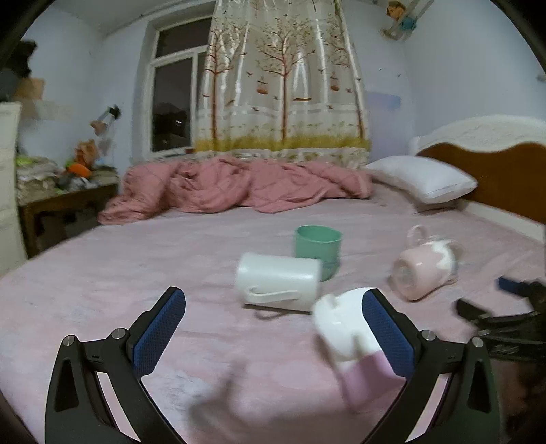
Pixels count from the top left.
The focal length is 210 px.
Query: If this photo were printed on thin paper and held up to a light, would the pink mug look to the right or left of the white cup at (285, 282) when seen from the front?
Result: Right.
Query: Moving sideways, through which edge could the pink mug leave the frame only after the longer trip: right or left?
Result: Left.
